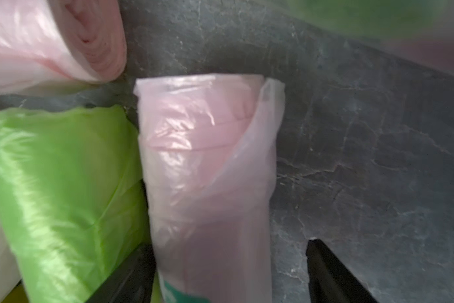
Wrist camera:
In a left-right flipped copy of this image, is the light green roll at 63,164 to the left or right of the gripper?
right
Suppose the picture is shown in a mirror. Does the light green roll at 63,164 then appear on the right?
yes
